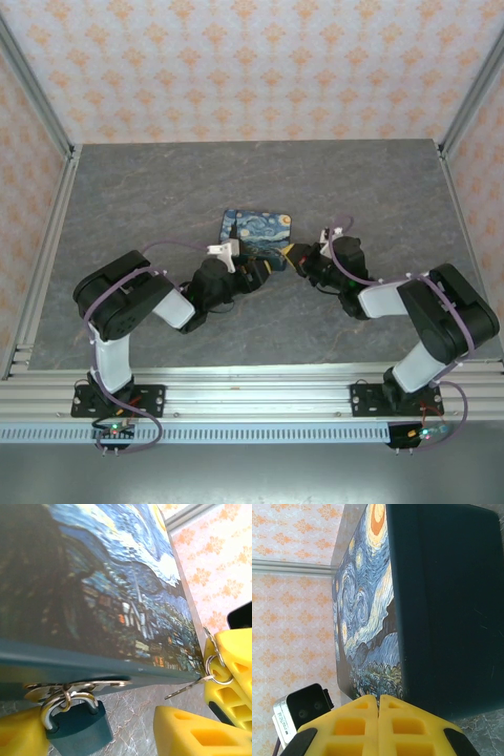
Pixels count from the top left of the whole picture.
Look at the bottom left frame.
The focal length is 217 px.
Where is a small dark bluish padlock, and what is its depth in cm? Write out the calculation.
Location: (83, 729)
Edges: (45, 732), (106, 716)
Apparent span = √((106 − 45)² + (732 − 716)²) = 63 px
Real span ≈ 2.4 cm
Distance = focal length × real span / apparent span = 217 × 2.4 / 63 = 8.3 cm
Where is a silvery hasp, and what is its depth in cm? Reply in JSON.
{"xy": [75, 688], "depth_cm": 7.2}
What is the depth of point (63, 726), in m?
0.082
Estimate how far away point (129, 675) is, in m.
0.063
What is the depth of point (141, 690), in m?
0.208
